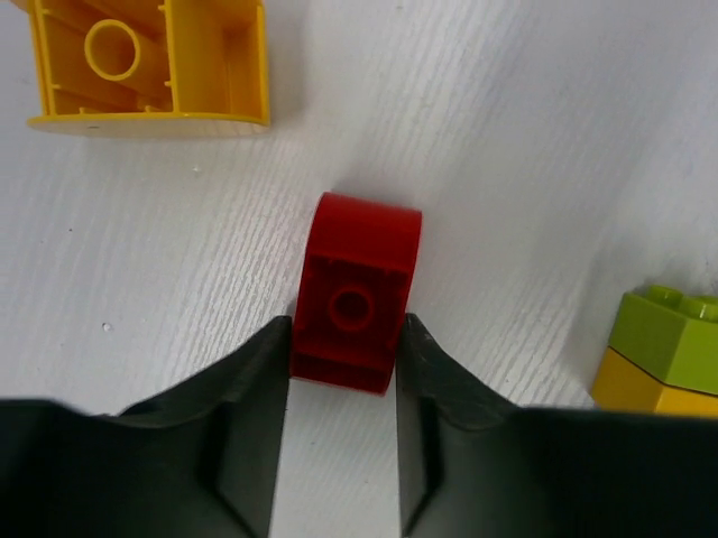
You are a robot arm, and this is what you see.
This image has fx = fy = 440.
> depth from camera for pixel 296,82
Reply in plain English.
0.130 m from the camera.
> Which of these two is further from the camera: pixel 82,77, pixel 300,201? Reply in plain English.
Farther: pixel 300,201
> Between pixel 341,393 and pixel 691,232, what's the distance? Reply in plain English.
They're about 0.122 m apart.
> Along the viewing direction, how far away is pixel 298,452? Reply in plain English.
Roughly 0.156 m.
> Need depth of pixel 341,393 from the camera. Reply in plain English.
About 0.150 m from the camera.
